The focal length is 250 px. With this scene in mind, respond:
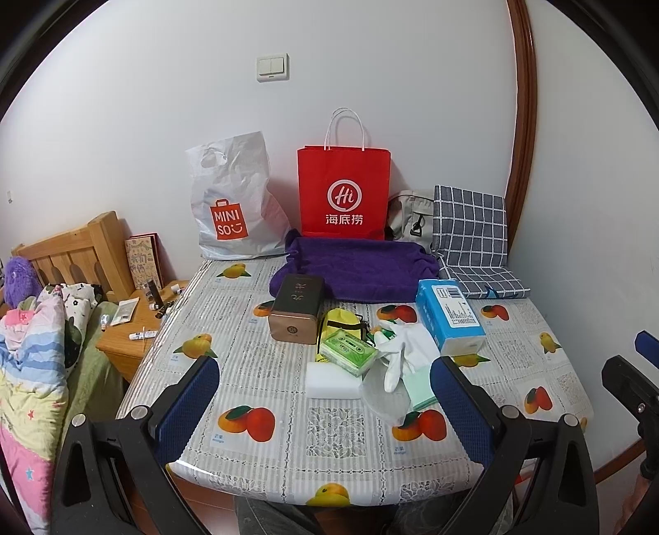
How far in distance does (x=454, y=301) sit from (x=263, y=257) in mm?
477

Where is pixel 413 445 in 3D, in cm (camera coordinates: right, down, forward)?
(12.0, 21.7, 27.9)

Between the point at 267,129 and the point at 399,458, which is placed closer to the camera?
the point at 399,458

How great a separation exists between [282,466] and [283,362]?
17.5cm

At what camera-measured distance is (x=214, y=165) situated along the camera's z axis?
0.469 metres

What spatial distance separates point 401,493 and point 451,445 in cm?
9.9

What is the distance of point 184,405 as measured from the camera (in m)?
0.074

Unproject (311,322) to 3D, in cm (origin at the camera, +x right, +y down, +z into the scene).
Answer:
(-2.1, 5.7, 39.9)

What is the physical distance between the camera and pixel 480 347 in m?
0.388

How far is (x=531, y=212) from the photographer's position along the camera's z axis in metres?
0.615

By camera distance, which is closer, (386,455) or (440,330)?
(386,455)

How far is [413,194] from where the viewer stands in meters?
0.614

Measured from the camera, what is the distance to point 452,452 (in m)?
0.263

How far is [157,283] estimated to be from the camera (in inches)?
32.02

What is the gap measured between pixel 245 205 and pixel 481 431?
570 mm

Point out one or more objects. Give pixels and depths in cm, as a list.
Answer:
- box [295, 307]: 41.5 cm
- tissue pack [449, 315]: 40.5 cm
- towel [358, 270]: 60.9 cm
- white glove [398, 362]: 35.9 cm
- paper bag [344, 194]: 60.1 cm
- table [264, 362]: 39.7 cm

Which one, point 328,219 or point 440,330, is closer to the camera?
point 440,330

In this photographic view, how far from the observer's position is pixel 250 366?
1.262 feet
